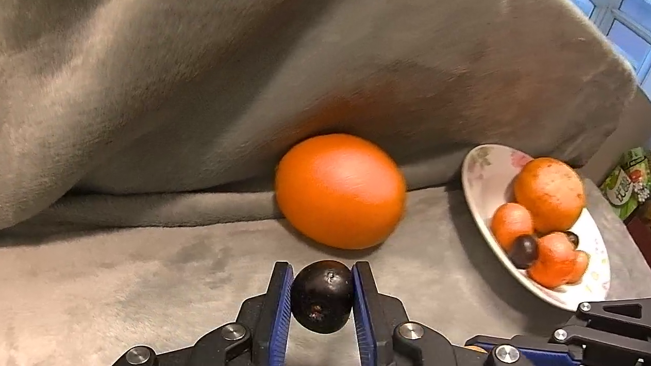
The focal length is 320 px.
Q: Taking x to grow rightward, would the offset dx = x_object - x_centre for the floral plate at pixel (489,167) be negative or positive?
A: Positive
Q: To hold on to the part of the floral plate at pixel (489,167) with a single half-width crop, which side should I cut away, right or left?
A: Left
